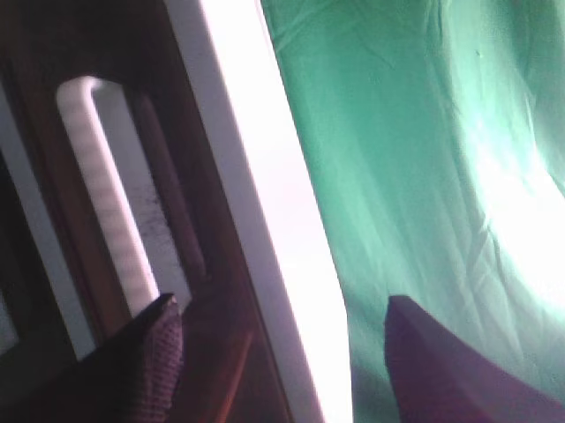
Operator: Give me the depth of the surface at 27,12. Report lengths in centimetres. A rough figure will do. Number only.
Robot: 17
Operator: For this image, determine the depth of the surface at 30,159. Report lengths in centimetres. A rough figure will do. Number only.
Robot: 17
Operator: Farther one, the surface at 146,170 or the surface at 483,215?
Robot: surface at 483,215
